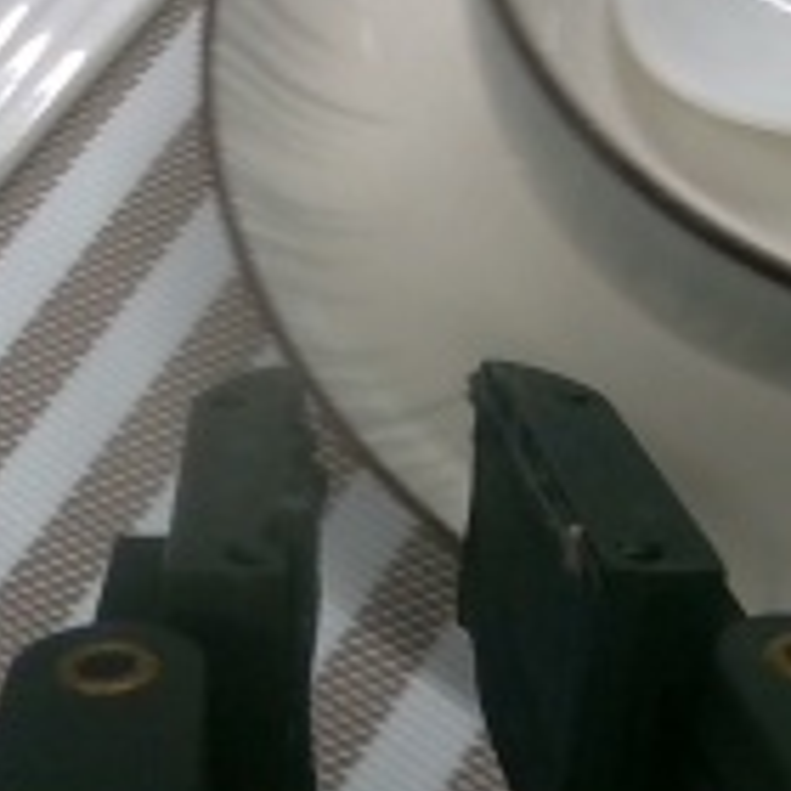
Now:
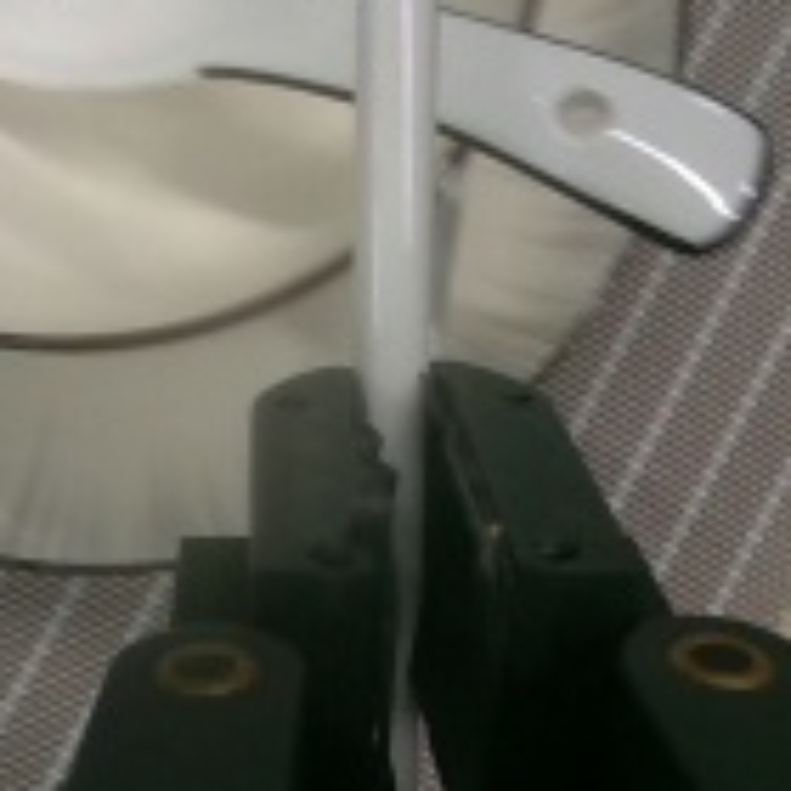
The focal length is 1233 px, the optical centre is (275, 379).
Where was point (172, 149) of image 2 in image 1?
out of view
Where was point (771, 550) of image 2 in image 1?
out of view
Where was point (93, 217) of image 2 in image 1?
out of view
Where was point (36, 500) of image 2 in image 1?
out of view
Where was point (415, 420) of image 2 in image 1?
on the gripper
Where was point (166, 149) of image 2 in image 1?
out of view
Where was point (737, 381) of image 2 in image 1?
out of view
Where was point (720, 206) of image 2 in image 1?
out of view
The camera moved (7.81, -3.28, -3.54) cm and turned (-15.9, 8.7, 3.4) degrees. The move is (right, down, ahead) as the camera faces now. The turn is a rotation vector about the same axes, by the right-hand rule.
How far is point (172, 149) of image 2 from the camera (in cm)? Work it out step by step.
Same point in image 1: out of view, so can't triangulate
Depth by eye ≈ 20.0 cm
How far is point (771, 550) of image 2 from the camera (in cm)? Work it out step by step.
Same point in image 1: out of view, so can't triangulate
Depth by eye ≈ 22.4 cm
